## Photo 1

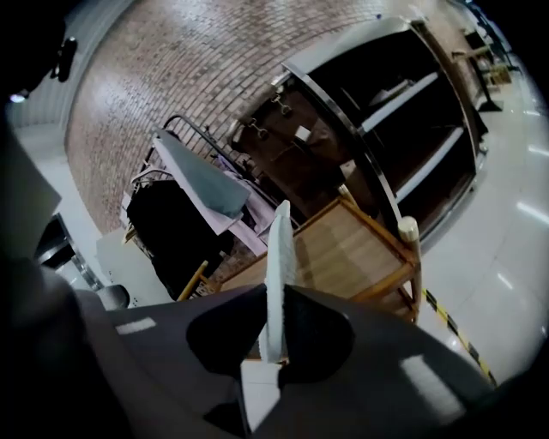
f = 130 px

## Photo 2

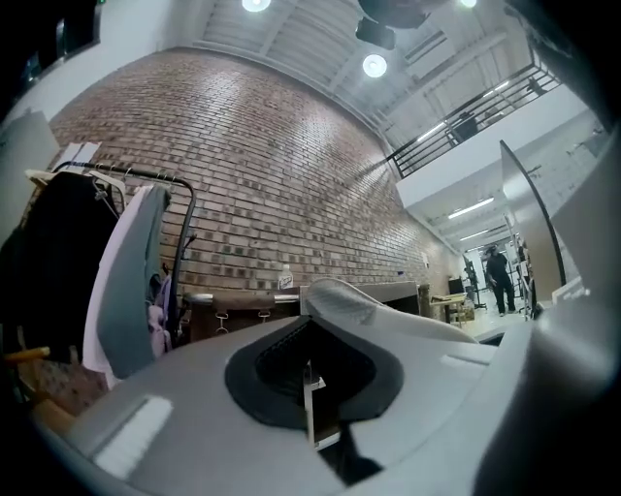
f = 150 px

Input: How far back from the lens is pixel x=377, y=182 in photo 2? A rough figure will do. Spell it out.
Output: two thousand two hundred six millimetres
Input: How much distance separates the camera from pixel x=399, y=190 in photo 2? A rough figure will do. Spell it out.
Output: two thousand six hundred ninety-nine millimetres
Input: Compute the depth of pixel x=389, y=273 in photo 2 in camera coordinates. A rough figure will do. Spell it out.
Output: one thousand five hundred forty-eight millimetres
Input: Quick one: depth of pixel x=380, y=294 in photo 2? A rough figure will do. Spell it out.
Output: five hundred fifty millimetres
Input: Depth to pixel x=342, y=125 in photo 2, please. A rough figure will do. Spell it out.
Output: two thousand three hundred twenty-one millimetres
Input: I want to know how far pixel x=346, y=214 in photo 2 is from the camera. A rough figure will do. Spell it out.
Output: one thousand four hundred twenty-two millimetres
